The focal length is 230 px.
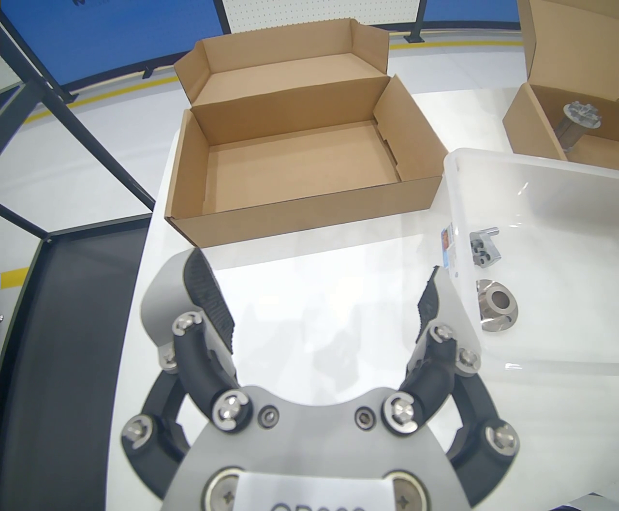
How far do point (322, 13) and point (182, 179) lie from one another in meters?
1.683

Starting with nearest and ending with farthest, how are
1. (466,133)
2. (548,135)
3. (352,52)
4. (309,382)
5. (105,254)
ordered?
(309,382)
(548,135)
(466,133)
(352,52)
(105,254)

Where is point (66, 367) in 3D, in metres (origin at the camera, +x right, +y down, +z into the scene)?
(-0.477, 0.220, 0.426)

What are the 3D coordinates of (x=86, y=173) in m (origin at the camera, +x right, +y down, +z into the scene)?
(-1.105, -0.425, 1.106)

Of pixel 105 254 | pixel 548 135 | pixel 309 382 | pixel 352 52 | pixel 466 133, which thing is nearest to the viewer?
pixel 309 382

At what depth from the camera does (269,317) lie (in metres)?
0.255

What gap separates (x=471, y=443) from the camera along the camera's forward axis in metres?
0.064

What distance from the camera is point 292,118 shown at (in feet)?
1.226

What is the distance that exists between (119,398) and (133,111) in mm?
1702

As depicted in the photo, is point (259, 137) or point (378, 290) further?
point (259, 137)

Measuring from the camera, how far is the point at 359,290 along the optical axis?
10.31 inches

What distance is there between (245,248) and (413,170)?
0.799 ft

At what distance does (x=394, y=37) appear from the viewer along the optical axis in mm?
1543

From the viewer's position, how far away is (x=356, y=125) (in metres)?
0.392

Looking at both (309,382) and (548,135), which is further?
(548,135)

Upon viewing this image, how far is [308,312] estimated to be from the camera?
10.03 inches

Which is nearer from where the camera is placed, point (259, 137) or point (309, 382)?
point (309, 382)

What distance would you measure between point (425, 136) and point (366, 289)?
0.204m

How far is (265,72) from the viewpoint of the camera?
0.412m

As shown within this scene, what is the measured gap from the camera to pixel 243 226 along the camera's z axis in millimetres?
267

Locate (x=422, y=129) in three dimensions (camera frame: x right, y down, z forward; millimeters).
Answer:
(149, -161, 286)

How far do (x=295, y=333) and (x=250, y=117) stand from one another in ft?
1.090

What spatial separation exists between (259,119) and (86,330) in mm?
545
